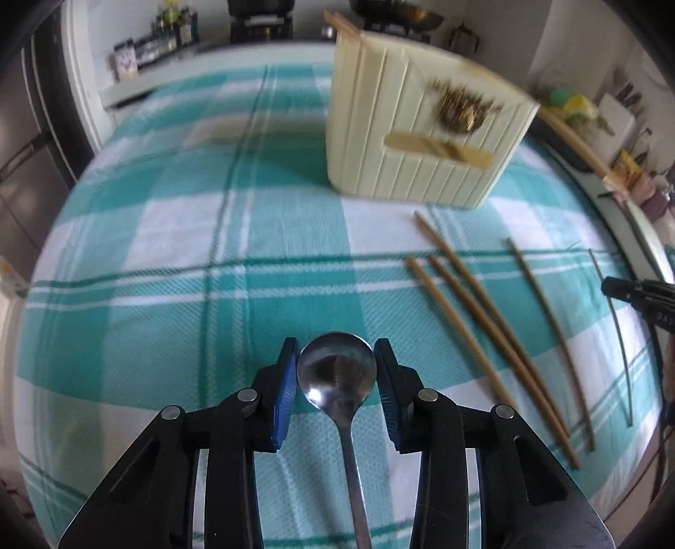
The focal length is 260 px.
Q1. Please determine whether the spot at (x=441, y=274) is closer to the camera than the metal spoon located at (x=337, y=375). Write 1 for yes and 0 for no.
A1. 0

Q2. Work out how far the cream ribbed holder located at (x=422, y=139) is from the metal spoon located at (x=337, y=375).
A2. The distance is about 165 mm.

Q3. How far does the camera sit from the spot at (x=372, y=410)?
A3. It's 130 mm away.

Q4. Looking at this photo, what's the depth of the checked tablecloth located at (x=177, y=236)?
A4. The camera is 174 mm from the checked tablecloth located at (x=177, y=236).

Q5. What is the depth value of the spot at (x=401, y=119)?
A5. 148 mm, roughly.

